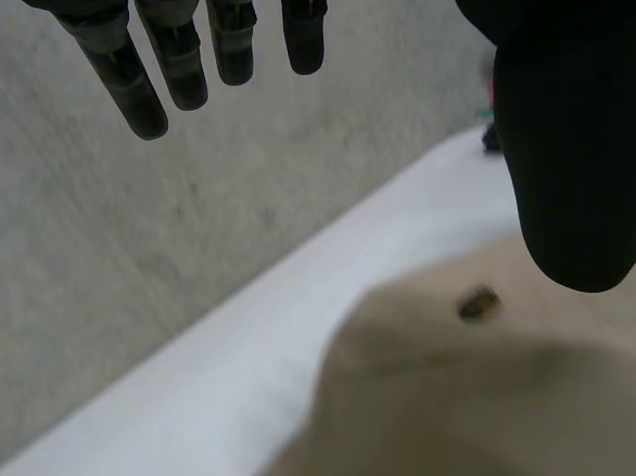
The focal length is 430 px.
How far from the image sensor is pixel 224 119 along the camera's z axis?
0.644 m

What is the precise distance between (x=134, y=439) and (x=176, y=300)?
243 mm

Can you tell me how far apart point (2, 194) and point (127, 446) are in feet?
1.124

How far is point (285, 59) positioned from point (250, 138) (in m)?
0.151

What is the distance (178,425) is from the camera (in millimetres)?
367

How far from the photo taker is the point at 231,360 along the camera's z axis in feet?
1.416

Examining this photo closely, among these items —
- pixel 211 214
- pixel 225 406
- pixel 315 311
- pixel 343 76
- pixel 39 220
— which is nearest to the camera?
pixel 225 406

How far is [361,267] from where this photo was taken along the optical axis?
1.565 feet

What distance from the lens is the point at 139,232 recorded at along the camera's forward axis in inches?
23.01

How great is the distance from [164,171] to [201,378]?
0.308 m

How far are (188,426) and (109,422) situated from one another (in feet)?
0.516

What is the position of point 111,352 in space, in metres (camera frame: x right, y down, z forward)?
(-0.275, 0.153, 0.566)

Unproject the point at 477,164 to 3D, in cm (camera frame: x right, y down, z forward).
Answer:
(22.3, -10.4, 59.5)

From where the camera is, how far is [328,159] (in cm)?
73.4

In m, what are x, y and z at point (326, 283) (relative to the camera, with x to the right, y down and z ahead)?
(0.009, 0.052, 0.489)

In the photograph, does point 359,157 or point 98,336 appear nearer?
point 98,336

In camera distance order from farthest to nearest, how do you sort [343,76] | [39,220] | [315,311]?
[343,76], [39,220], [315,311]

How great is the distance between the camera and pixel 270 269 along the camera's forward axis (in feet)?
2.220

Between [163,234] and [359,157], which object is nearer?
[163,234]

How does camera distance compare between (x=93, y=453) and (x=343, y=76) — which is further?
(x=343, y=76)

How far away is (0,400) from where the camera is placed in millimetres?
506

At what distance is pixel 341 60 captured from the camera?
0.748 m

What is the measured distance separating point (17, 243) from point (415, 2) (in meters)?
0.799
